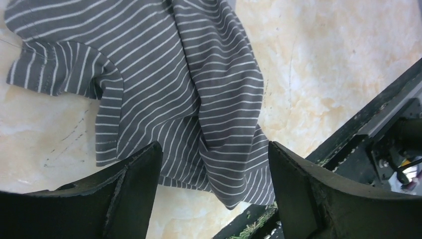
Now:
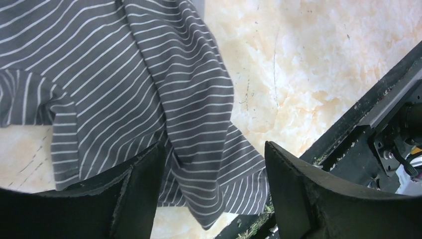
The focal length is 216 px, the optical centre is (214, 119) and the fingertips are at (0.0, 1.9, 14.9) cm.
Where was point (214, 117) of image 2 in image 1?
[247, 105]
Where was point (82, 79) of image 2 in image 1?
[133, 58]
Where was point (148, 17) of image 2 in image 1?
[191, 10]
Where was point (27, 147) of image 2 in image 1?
[71, 117]
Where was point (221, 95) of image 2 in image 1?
[254, 86]
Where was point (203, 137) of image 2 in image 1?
[236, 122]
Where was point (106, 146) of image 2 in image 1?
[143, 124]
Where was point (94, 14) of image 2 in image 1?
[149, 1]
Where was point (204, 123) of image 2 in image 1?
[237, 110]
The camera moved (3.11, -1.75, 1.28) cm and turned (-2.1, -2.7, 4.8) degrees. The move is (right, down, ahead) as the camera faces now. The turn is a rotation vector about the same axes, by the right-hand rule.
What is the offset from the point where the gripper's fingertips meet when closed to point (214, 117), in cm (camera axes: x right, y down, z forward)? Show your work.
Match in image 1: (247, 105)
Lens distortion: small
Corrected for the turn = (247, 105) rotated by (2.1, 2.7, -4.8) degrees = (256, 94)
Shift in x = 256 - 214 = 42 px
Pixels from centre = 256 - 214 = 42 px
Depth = (focal length * move right - pixels from centre * move ahead) / shift = (216 * 3.11 - 42 * 1.28) / 42 = (671.76 - 53.76) / 42 = 618 / 42 = 14.7 cm
Right of the camera = (x - centre x) * depth / focal length = (214 - 214) * 14.7 / 216 = 0.0 cm
Down from the camera = (y - centre y) * depth / focal length = (117 - 119) * 14.7 / 216 = -0.1 cm
Offset = (right, down, depth) - fingertips = (0.0, -0.1, 14.7) - (0.0, 1.9, 14.9) = (0.0, -2.0, -0.2) cm
If I closed now, would that point be between the fingertips? maybe
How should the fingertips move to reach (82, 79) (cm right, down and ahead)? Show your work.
Match in image 1: (133, 58)
Lens distortion: small
Corrected for the turn = (133, 58) rotated by (2.1, 2.7, -4.8) degrees = (139, 57)
Shift in x = 139 - 82 = 57 px
Pixels from centre = 139 - 214 = -75 px
Depth = (focal length * move right - pixels from centre * move ahead) / shift = (216 * 3.11 - (-75) * 1.28) / 57 = (671.76 - (-96)) / 57 = 767.76 / 57 = 13.5 cm
Right of the camera = (x - centre x) * depth / focal length = (82 - 214) * 13.5 / 216 = -8.2 cm
Down from the camera = (y - centre y) * depth / focal length = (79 - 119) * 13.5 / 216 = -2.5 cm
Offset = (right, down, depth) - fingertips = (-8.2, -2.5, 13.5) - (0.0, 1.9, 14.9) = (-8.2, -4.4, -1.4) cm
If I closed now, would that point be between the fingertips? no
